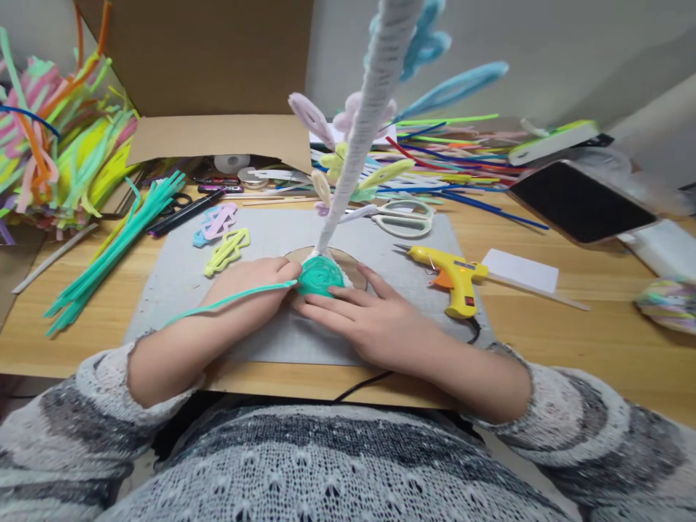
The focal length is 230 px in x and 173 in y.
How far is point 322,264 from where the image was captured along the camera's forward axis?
0.309m

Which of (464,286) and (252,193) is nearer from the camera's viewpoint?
(464,286)

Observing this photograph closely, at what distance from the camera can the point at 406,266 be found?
14.23 inches

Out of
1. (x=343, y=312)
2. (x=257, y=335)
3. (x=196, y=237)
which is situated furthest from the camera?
(x=196, y=237)

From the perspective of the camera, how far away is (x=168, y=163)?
358mm

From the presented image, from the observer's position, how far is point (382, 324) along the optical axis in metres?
0.228

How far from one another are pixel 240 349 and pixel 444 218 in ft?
1.323

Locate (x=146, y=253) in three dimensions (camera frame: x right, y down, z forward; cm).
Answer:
(-29.6, -1.6, 28.1)

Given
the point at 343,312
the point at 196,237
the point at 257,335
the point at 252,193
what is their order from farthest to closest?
the point at 252,193, the point at 196,237, the point at 257,335, the point at 343,312

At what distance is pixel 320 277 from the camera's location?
0.296m

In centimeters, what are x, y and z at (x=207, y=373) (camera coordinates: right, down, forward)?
(-15.5, 16.8, 22.7)

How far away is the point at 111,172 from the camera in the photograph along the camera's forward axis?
11.74 inches

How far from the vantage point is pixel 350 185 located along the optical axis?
0.192 metres

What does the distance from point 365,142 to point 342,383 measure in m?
0.293

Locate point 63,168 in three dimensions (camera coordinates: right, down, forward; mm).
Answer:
(-401, -178, 243)

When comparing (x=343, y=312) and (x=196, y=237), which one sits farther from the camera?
(x=196, y=237)

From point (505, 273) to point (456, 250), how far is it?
73 millimetres

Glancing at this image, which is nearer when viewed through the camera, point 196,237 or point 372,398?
point 372,398

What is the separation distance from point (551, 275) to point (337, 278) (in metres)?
0.302

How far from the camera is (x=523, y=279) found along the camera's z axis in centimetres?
38.6

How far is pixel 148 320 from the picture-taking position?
237mm

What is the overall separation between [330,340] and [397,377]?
0.082 m

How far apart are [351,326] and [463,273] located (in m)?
0.196
